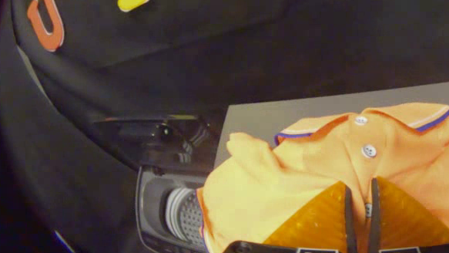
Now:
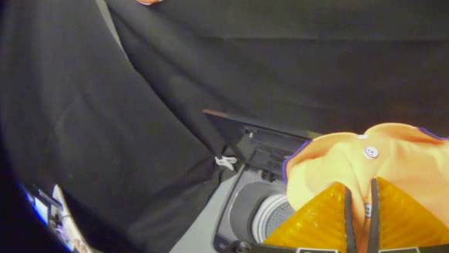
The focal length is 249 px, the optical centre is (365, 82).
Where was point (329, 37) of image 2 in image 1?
[172, 43]
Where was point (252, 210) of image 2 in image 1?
[161, 205]
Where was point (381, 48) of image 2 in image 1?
[210, 42]
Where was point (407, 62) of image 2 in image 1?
[235, 49]
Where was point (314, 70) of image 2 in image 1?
[175, 74]
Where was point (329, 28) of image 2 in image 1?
[170, 36]
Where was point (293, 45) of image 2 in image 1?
[153, 57]
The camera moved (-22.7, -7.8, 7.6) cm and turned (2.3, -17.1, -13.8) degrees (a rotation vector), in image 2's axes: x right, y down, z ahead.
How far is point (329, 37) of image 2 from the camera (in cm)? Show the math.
In image 1: (172, 43)
Lens distortion: too large to triangulate
Estimated depth ~ 58.1 cm
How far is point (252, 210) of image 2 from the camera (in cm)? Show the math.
In image 1: (161, 205)
Lens distortion: too large to triangulate
Estimated depth ~ 48.2 cm
